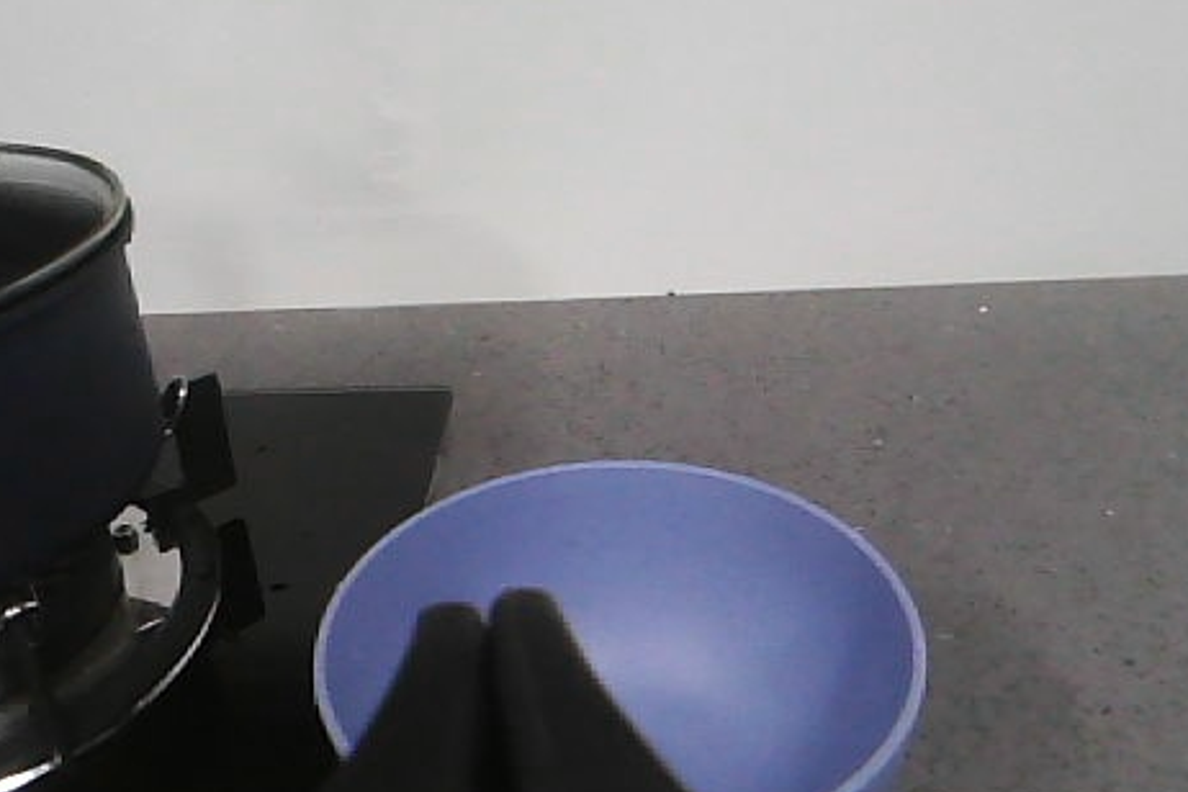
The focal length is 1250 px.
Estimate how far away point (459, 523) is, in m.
0.37
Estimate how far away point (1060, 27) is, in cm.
58.7
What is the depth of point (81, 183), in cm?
41.0
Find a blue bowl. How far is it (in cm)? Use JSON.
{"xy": [752, 633], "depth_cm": 36.8}
